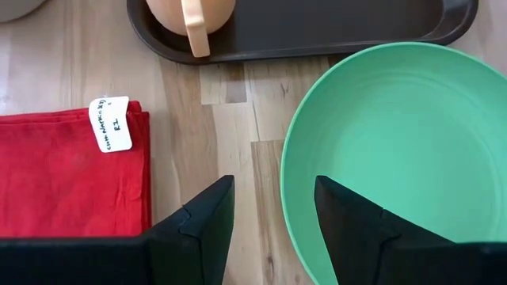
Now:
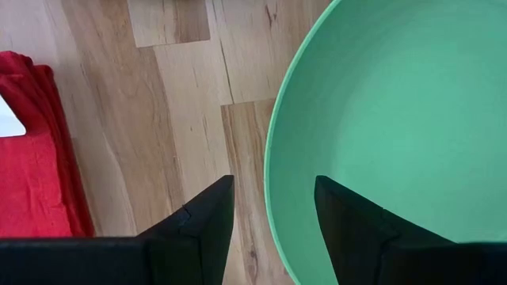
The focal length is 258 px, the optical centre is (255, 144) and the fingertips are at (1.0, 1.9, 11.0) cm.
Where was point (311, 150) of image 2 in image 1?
[313, 174]
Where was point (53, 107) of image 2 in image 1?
[147, 135]
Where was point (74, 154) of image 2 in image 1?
[150, 168]
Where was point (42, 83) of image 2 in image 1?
[144, 121]
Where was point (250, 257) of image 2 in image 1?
[268, 263]
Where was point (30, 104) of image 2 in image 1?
[138, 130]
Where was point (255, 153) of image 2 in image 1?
[273, 176]
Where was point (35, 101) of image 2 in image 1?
[141, 129]
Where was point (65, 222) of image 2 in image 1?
[138, 212]
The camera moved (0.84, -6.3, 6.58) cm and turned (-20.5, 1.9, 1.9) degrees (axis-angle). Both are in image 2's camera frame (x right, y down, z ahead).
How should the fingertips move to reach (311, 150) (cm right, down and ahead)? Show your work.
Match in image 1: (313, 174)
Lens distortion: small
Without the rotation = (313, 174) rotated by (20.5, -1.9, -1.9) degrees = (305, 79)
Parallax in y = 79 - 150 = -71 px
Pixels from centre = 79 - 144 = -65 px
Depth = (focal length * move down - pixels from centre * move ahead) / parallax = (258 * (-6.3) - (-65) * 6.58) / (-71) = (-1625.4 - (-427.7)) / (-71) = -1197.7 / (-71) = 16.9 cm
Right of the camera = (x - centre x) * depth / focal length = (311 - 255) * 16.9 / 258 = 3.7 cm
Down from the camera = (y - centre y) * depth / focal length = (150 - 144) * 16.9 / 258 = 0.4 cm
From the fingertips = (right, down, depth) - fingertips = (3.7, 0.4, 16.9) - (1.0, 1.9, 11.0) = (2.7, -1.5, 5.9) cm
Would the fingertips close on that exact spot? no
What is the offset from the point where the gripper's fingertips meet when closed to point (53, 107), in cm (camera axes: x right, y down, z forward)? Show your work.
Match in image 1: (147, 135)
Lens distortion: small
Without the rotation = (147, 135) rotated by (20.5, -1.9, -1.9) degrees = (126, 41)
Parallax in x = 126 - 53 = 73 px
Pixels from centre = 126 - 255 = -129 px
Depth = (focal length * move right - pixels from centre * move ahead) / parallax = (258 * 0.84 - (-129) * 6.58) / 73 = (216.72 - (-848.82)) / 73 = 1065.54 / 73 = 14.6 cm
Right of the camera ≈ -11.6 cm
Down from the camera ≈ -2.2 cm
From the fingertips = (right, down, depth) - fingertips = (-11.6, -2.2, 14.6) - (1.0, 1.9, 11.0) = (-12.6, -4.1, 3.6) cm
Would the fingertips close on that exact spot? no
